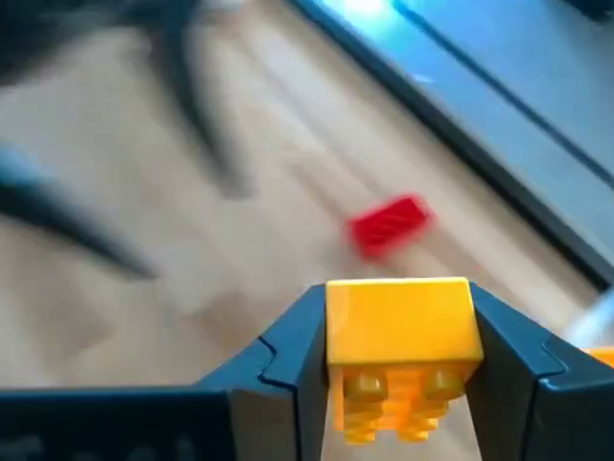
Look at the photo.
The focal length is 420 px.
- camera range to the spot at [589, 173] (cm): 160
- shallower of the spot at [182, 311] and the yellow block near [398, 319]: yellow block near [398, 319]
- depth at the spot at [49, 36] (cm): 16
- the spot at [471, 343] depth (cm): 8
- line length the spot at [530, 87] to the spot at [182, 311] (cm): 206
